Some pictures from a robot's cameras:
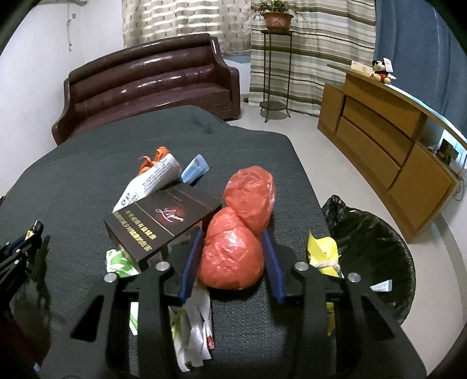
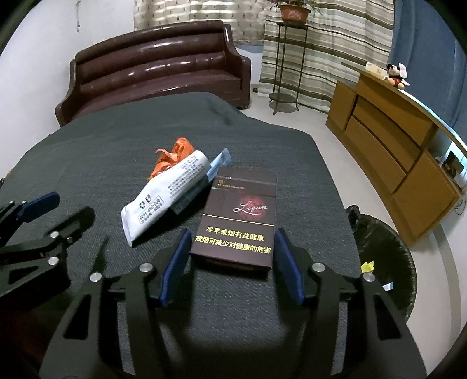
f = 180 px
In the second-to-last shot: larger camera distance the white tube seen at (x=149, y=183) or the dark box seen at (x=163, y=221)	The white tube
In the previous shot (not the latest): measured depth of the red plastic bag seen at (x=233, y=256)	9.5 centimetres
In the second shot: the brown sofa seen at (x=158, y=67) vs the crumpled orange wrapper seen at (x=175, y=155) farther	The brown sofa
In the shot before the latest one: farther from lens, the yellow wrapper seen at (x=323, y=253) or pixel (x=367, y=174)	Pixel (x=367, y=174)
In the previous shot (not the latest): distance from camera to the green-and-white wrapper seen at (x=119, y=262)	10.2 centimetres
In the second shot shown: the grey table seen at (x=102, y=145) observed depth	22.9 centimetres
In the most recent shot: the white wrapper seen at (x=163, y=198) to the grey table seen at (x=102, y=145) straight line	20.0 centimetres
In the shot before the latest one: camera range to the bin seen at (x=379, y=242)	24.1 centimetres
